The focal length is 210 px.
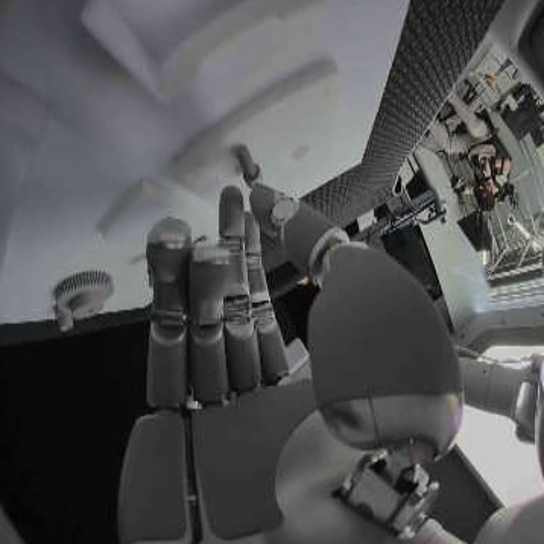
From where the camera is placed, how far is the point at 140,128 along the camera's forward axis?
79 mm

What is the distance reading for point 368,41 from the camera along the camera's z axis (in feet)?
0.262

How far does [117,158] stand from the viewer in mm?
85

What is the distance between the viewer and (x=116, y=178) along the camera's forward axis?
0.308 ft

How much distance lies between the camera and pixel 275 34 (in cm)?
6.7
